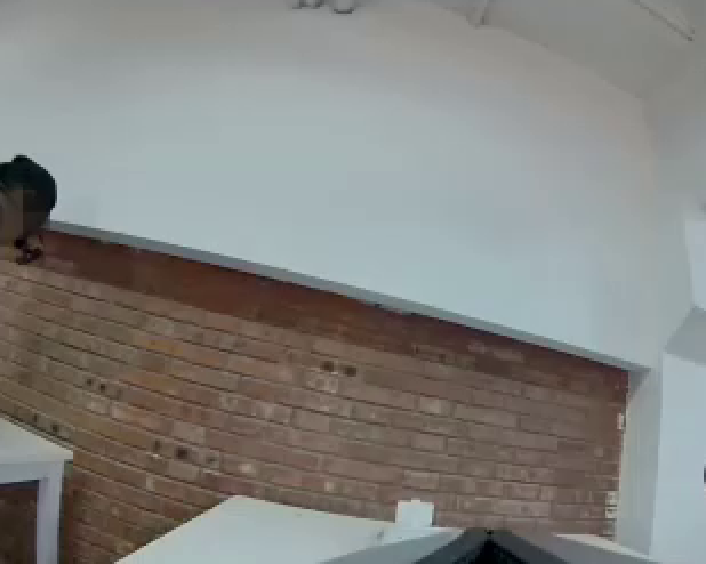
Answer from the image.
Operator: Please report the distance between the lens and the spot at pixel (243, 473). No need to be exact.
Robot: 93 centimeters.
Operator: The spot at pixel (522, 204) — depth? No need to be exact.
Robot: 113 centimeters.
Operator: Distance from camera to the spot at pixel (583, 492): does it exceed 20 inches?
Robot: Yes.
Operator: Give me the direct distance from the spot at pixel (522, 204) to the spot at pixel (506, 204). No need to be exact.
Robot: 6 centimeters.
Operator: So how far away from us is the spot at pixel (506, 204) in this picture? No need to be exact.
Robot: 113 centimeters.
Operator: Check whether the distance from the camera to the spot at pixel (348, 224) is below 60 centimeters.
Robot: No.
